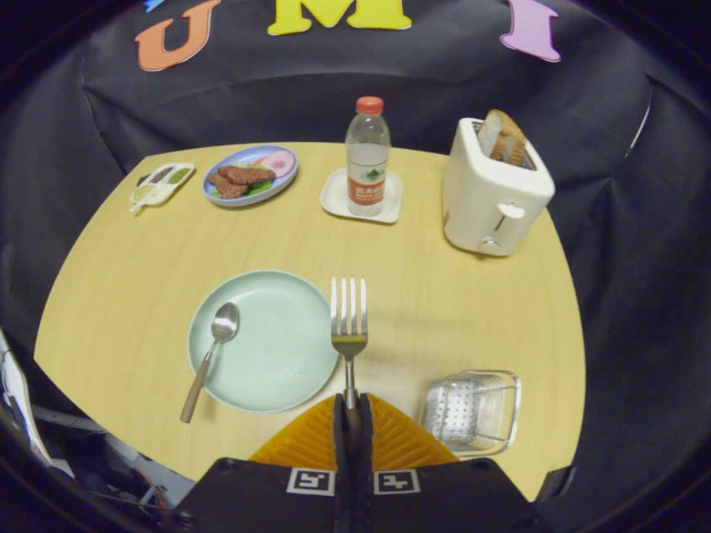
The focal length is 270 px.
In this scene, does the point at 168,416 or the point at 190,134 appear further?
the point at 190,134

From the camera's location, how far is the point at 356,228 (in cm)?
44.9

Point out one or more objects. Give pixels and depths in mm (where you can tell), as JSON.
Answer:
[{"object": "water bottle", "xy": [367, 156]}, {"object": "white toaster", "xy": [494, 190], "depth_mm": 292}, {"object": "wooden table", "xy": [130, 307], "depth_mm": 353}, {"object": "spoon", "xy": [225, 323], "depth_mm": 334}, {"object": "small sauce tray", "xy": [162, 181], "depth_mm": 515}, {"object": "pale green plate", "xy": [283, 366], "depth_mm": 311}]

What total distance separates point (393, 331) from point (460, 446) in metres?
0.198

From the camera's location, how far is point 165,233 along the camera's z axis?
44.6 cm

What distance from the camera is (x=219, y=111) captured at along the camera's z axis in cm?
59.8

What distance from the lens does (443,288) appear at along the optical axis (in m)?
0.382

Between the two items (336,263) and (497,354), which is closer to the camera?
(497,354)

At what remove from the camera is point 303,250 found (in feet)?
1.384

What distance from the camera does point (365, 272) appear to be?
0.397m

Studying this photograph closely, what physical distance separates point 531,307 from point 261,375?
0.406 m

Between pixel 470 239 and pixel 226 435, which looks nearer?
pixel 226 435

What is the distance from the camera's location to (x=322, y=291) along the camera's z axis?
14.82 inches

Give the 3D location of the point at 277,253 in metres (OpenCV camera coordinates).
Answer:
(-0.123, -0.024, 0.418)

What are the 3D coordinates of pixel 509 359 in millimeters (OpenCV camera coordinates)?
(211, 143, 308)

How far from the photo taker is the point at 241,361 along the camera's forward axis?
312 mm

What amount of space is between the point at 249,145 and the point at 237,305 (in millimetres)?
519

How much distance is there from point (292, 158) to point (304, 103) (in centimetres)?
24.9
